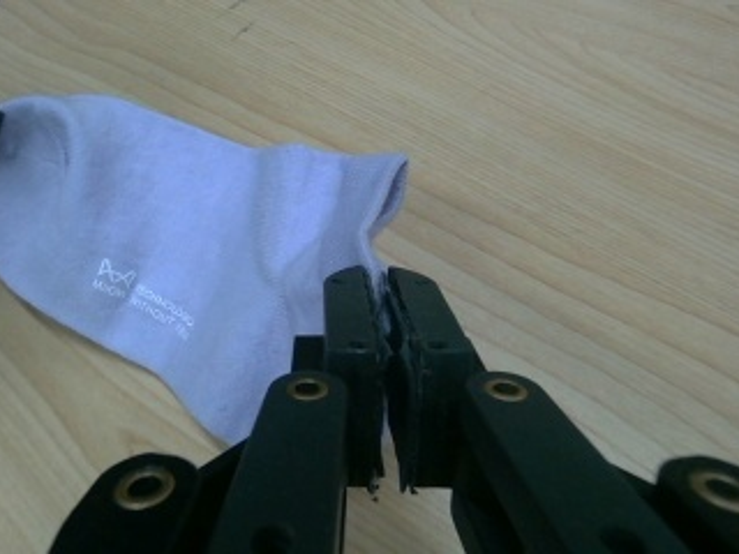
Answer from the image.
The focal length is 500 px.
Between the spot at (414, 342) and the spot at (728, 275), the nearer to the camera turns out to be the spot at (414, 342).
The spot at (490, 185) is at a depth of 18.7cm.
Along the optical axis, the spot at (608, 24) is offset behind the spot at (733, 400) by 7.9cm.
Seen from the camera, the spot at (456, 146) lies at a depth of 19.8cm.
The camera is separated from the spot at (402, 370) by 8.5cm.
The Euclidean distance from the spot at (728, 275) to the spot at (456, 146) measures 9.9cm.
